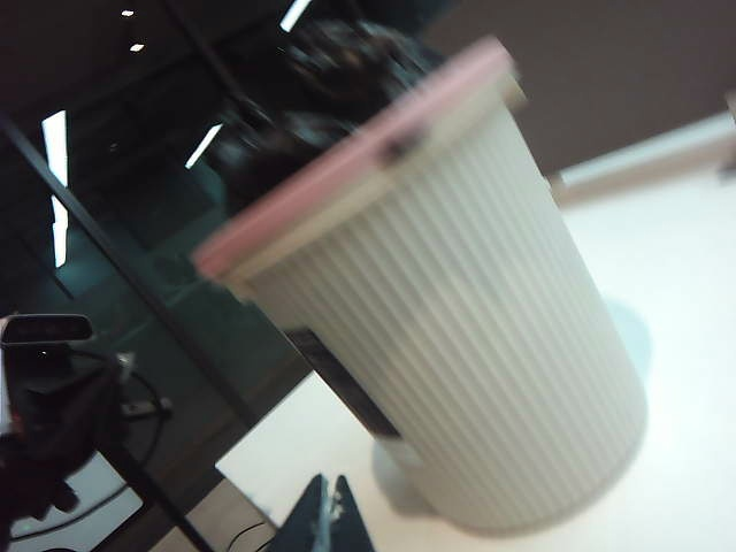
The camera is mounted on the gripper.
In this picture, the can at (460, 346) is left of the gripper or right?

right

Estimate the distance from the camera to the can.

about 306 millimetres

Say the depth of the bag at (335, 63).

about 336 millimetres

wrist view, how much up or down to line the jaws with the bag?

21 millimetres up

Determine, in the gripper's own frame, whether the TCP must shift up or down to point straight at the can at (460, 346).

down

